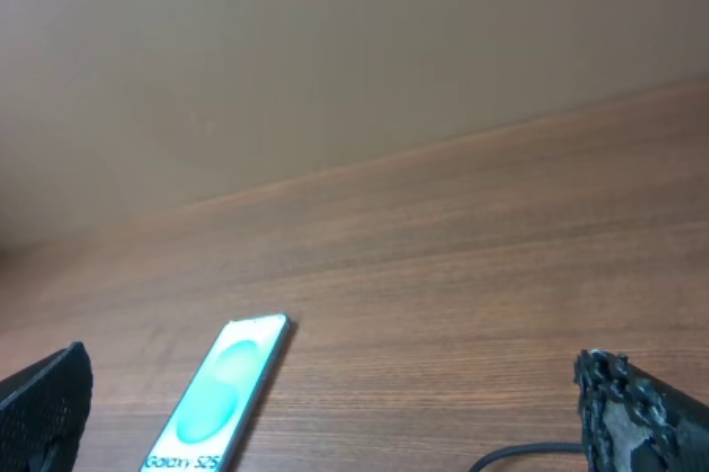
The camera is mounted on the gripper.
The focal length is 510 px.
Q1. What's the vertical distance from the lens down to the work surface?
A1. The camera is at 10.0 inches.

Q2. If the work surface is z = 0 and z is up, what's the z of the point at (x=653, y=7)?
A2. Its height is 3.2 inches.

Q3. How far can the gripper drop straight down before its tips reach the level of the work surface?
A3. The tips are 7.3 inches up.

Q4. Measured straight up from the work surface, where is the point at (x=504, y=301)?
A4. It's 0.0 inches up.

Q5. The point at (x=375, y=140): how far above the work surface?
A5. It's 0.8 inches up.

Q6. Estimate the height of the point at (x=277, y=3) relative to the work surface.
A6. It's 8.7 inches up.

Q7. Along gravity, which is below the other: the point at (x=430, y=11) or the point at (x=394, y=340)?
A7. The point at (x=394, y=340) is lower.

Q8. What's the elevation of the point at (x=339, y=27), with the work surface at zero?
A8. Its height is 6.7 inches.

